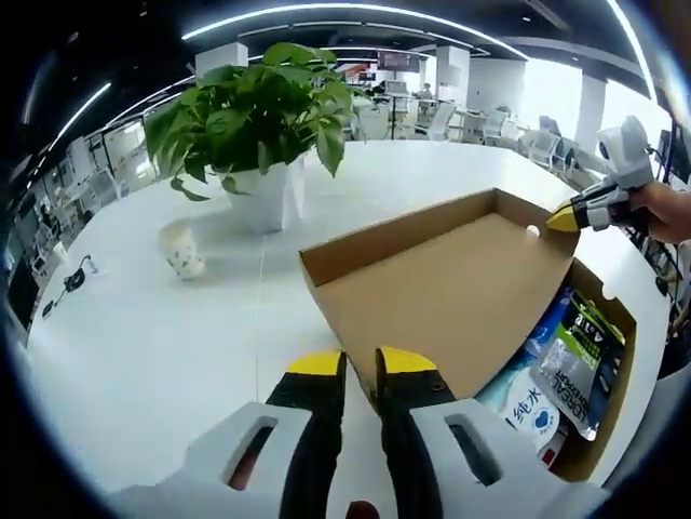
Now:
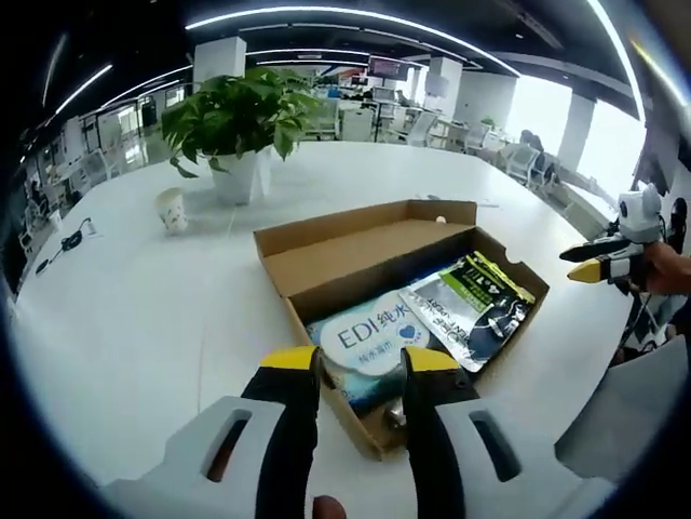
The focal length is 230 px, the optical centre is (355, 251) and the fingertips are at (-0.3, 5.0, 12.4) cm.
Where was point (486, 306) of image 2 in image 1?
[596, 361]
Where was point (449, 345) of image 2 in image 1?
[574, 421]
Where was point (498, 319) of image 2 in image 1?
[604, 372]
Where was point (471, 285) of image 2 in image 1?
[582, 338]
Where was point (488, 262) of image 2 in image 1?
[586, 300]
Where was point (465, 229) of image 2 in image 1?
[567, 263]
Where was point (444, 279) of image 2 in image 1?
[561, 337]
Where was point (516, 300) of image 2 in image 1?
[614, 343]
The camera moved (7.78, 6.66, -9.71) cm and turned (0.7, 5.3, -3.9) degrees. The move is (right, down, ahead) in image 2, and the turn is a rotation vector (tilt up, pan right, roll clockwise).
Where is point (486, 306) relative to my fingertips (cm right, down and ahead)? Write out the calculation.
Same point in image 1: (596, 361)
Lens distortion: too large to triangulate
Depth by eye ≈ 22.4 cm
Right of the camera ≈ 14.8 cm
Down from the camera ≈ 6.2 cm
From the fingertips = (right, down, depth) − fingertips = (14.8, 6.2, 22.4) − (-0.3, 5.0, 12.4) = (15.1, 1.2, 10.0) cm
Is that point where the fingertips would close? no
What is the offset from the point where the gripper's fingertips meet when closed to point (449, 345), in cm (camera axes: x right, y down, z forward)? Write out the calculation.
Same point in image 1: (574, 421)
Lens distortion: too large to triangulate
Depth by eye ≈ 18.7 cm
Right of the camera ≈ 8.7 cm
Down from the camera ≈ 8.7 cm
From the fingertips = (right, down, depth) − fingertips = (8.7, 8.7, 18.7) − (-0.3, 5.0, 12.4) = (9.0, 3.7, 6.3) cm
Is that point where the fingertips would close? no
